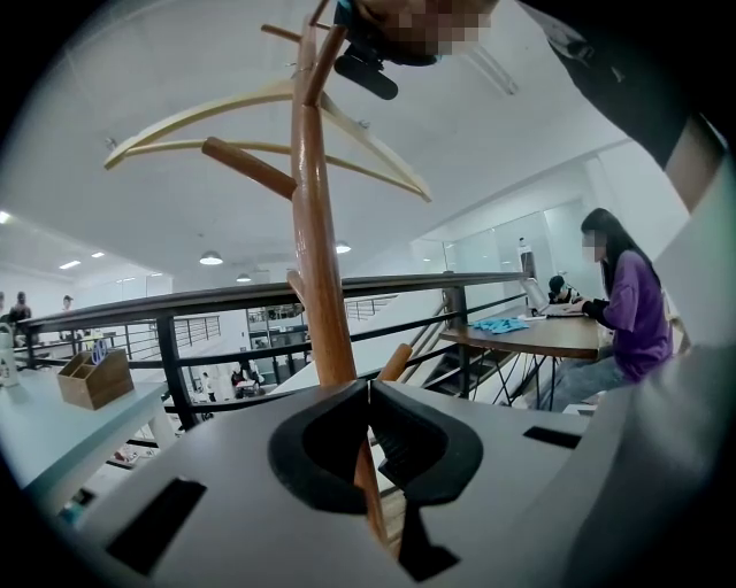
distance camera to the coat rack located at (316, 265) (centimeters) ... 13
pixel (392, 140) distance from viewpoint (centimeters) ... 232
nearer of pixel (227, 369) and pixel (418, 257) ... pixel (418, 257)
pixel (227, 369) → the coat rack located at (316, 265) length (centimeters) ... 843
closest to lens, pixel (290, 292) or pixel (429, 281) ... pixel (290, 292)
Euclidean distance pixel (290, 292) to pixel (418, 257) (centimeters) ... 391
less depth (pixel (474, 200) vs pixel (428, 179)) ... pixel (474, 200)
